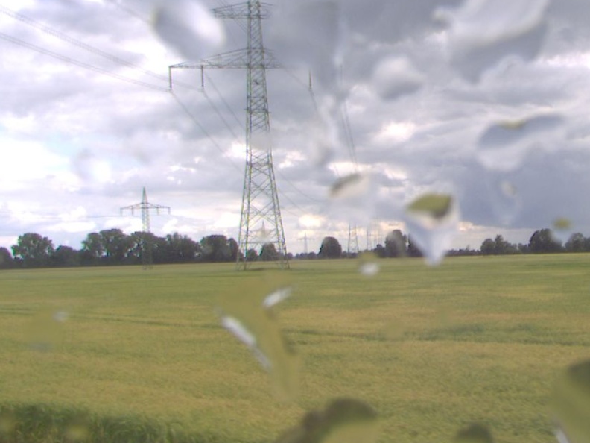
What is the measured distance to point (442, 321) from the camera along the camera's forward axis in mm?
27038

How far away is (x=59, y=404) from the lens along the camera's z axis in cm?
1139

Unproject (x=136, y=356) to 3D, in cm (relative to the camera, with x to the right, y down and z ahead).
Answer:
(-380, 322, 1892)

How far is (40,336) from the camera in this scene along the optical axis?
25.5 meters

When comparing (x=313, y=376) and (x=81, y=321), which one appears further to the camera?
(x=81, y=321)

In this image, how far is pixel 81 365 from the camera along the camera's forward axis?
1722cm

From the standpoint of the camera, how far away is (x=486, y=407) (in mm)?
10449

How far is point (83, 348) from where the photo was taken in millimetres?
20822

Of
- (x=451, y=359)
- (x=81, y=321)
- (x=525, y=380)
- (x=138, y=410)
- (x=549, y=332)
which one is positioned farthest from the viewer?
(x=81, y=321)

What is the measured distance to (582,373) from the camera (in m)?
13.0

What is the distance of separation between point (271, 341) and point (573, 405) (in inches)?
521

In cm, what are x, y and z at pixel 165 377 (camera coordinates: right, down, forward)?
(-249, 296, 1496)

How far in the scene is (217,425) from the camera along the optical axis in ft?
30.7

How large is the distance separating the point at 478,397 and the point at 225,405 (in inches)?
157

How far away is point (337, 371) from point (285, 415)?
496cm

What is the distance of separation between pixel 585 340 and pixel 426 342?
14.4ft

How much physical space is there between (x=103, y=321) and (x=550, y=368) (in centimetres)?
2275

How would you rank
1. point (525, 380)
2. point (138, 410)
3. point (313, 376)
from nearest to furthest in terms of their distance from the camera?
point (138, 410)
point (525, 380)
point (313, 376)

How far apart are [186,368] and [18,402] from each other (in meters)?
4.75

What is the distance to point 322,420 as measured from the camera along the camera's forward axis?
9.95 m

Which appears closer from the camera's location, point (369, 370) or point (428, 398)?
point (428, 398)

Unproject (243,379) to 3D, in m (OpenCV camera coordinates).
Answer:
(-0.97, 2.94, 14.47)

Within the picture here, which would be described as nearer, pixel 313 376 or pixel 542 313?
pixel 313 376
